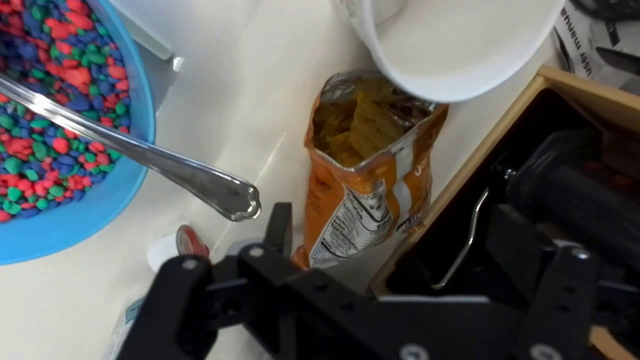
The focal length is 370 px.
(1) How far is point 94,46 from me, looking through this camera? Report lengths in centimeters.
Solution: 18.0
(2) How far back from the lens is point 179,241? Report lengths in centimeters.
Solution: 27.3
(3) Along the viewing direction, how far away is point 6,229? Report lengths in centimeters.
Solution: 20.8
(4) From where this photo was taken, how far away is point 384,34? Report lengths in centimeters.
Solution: 21.9
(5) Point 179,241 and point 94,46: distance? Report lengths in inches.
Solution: 5.7
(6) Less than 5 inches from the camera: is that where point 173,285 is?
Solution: yes
